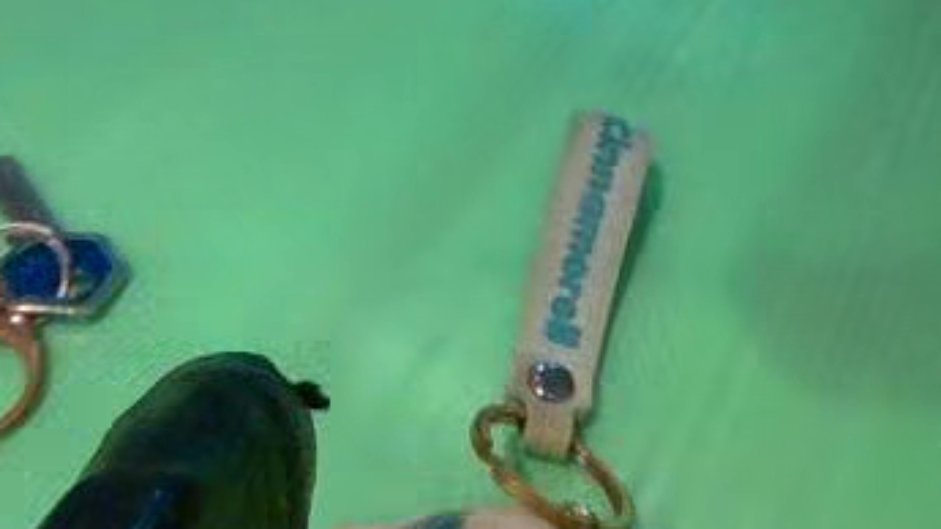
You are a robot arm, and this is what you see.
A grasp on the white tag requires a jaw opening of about 14 millimetres.
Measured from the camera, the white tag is 187 millimetres away.
